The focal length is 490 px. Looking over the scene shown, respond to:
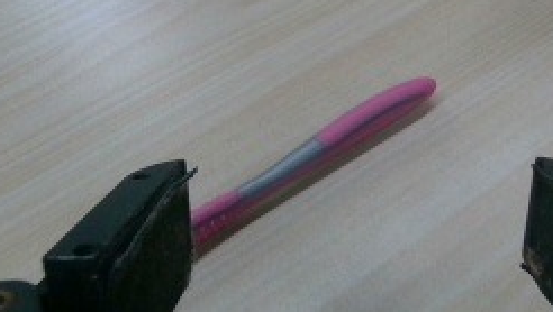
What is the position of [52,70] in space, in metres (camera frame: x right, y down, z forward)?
(-0.093, -0.036, 0.213)

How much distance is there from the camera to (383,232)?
0.490ft

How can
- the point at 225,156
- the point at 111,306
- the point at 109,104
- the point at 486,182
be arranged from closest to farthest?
the point at 111,306 < the point at 486,182 < the point at 225,156 < the point at 109,104

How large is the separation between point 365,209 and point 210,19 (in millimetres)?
115

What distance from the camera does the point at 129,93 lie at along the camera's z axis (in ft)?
0.65

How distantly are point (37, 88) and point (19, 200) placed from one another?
0.05 meters

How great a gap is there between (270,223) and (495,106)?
0.09m

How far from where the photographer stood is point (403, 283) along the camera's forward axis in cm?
14.0

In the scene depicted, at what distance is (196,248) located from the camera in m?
0.16

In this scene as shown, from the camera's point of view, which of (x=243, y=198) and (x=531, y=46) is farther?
(x=531, y=46)

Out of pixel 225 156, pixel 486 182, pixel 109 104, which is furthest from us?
pixel 109 104

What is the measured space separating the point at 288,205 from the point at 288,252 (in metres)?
0.02

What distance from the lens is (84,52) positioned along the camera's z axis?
0.708 ft

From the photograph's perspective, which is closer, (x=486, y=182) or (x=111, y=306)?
(x=111, y=306)

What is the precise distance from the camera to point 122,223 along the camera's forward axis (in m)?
0.08

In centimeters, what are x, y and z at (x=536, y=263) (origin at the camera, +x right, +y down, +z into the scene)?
(5.1, 2.1, 9.2)

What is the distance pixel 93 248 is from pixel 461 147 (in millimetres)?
129

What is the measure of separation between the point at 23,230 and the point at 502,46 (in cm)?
18.6

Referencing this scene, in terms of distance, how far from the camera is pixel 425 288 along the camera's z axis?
0.454 ft

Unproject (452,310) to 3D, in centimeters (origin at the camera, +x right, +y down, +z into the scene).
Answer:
(5.0, 4.4, 13.4)

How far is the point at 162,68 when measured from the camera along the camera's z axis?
20.4 cm

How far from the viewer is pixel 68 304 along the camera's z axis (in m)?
0.07
